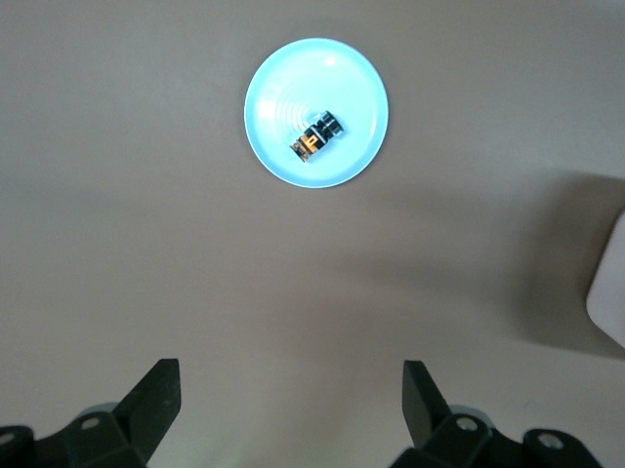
Input: Distance the end effector must still advance to draw even with the light blue plate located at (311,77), in centimeters? Roughly is fine. Tell me briefly.
Output: 35 cm along the approach axis.
Input: Shift the hand to face the light blue plate: how much over and up or down, in centimeters? Roughly is fine. Tell me briefly.
Output: Correction is 0 cm right and 24 cm up.
